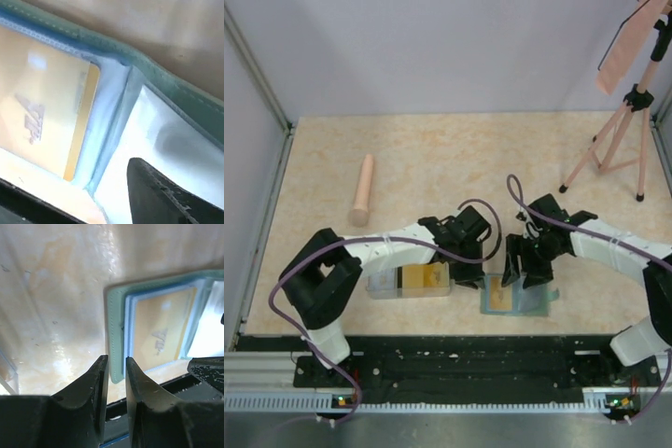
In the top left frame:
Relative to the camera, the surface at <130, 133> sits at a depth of 16.0 cm.
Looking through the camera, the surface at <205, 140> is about 14.2 cm away.
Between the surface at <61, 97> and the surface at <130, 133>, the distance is 3.4 cm.
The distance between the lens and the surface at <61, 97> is 16.1 cm.
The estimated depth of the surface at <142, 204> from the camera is 12.1 cm.
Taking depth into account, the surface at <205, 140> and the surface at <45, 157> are 9.0 cm apart.
